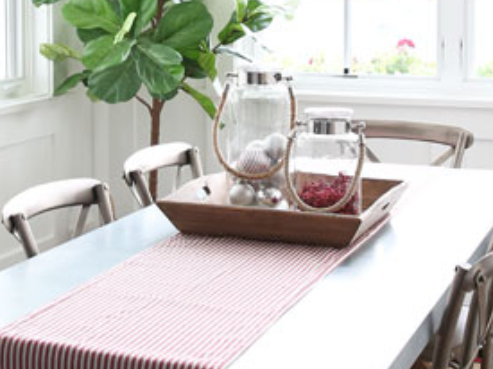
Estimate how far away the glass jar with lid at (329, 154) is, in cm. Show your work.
Opposite edges: (325, 108), (326, 213)
True size ≈ 22.6 cm
Size in pixels = √((326 - 325)² + (213 - 108)²) = 105 px
Focal length ≈ 1250 px
Distance from the camera = focal length · true size / size in pixels = 1250 · 22.6 / 105 = 269.0 cm
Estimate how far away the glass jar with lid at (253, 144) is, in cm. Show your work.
Opposite edges: (263, 69), (241, 204)
True size ≈ 30.2 cm
Size in pixels = √((263 - 241)² + (204 - 69)²) = 137 px
Distance from the camera = focal length · true size / size in pixels = 1250 · 30.2 / 137 = 275.5 cm
